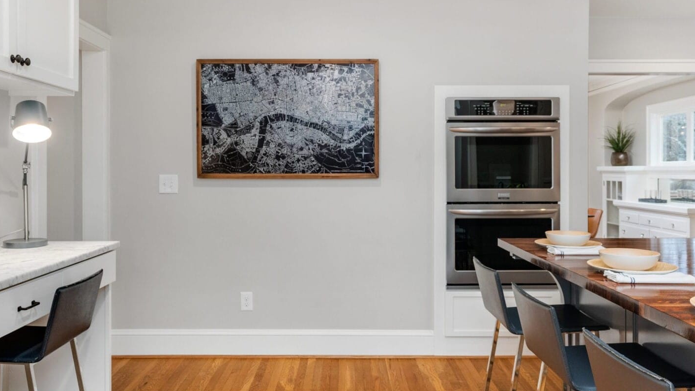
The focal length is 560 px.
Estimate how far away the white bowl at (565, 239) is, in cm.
232.6
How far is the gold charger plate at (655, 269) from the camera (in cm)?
186.1
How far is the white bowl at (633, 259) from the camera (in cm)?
185.1
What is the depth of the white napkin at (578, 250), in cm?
224.4
